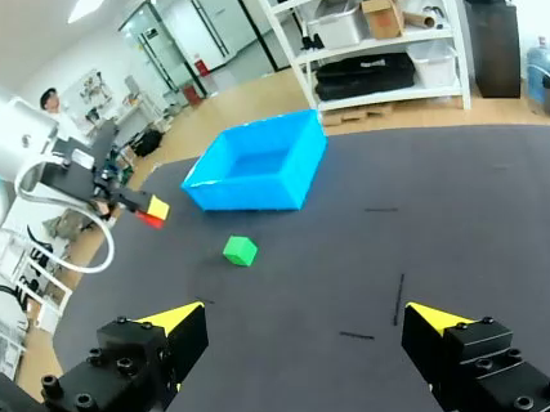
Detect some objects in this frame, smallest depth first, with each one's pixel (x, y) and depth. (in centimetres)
- green cube: [242, 251]; 35.6 cm
- blue plastic box: [271, 164]; 51.5 cm
- white metal shelf: [411, 35]; 126.0 cm
- white plastic bin: [434, 62]; 136.3 cm
- white metal shelf: [416, 92]; 156.9 cm
- black case: [363, 75]; 167.7 cm

